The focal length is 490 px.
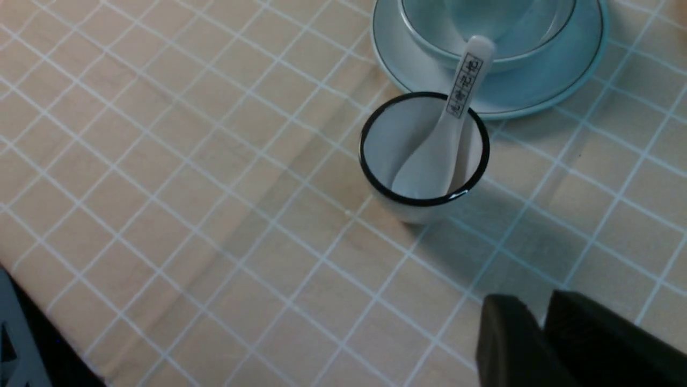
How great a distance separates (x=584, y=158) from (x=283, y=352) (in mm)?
256

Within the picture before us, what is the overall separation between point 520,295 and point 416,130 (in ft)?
0.430

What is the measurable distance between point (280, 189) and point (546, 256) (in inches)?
7.82

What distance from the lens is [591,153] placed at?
35.8 cm

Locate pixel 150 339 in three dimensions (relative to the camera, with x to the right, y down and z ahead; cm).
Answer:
(-14.4, 9.7, 34.7)

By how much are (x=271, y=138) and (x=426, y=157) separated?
0.134 metres

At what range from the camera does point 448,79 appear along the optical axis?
15.17 inches

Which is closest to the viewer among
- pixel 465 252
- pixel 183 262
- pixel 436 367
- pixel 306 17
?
pixel 436 367

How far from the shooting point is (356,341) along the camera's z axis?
1.081ft

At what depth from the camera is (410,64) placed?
0.395 m

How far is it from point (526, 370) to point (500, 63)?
29.4cm

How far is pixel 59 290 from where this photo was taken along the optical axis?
36.9 centimetres

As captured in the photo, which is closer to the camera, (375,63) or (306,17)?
(375,63)

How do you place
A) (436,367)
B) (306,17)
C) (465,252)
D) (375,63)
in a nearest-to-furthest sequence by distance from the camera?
(436,367), (465,252), (375,63), (306,17)

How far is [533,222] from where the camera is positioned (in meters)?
0.344

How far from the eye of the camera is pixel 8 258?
15.13 inches

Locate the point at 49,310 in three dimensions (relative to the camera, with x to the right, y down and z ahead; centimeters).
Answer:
(-22.6, 8.1, 36.4)

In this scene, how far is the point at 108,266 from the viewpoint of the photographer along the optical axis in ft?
1.218

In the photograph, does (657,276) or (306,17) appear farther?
(306,17)

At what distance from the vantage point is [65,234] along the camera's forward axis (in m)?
0.386

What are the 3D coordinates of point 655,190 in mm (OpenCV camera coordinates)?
(211, -8, 342)

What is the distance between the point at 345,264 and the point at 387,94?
145 millimetres

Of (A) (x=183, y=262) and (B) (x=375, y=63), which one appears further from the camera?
(B) (x=375, y=63)
